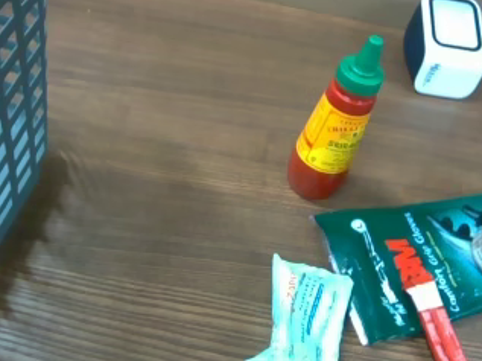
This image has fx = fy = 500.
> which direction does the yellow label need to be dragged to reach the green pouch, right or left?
Right.
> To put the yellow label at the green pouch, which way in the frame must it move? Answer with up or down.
Down.
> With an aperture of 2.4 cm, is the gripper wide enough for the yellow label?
No.
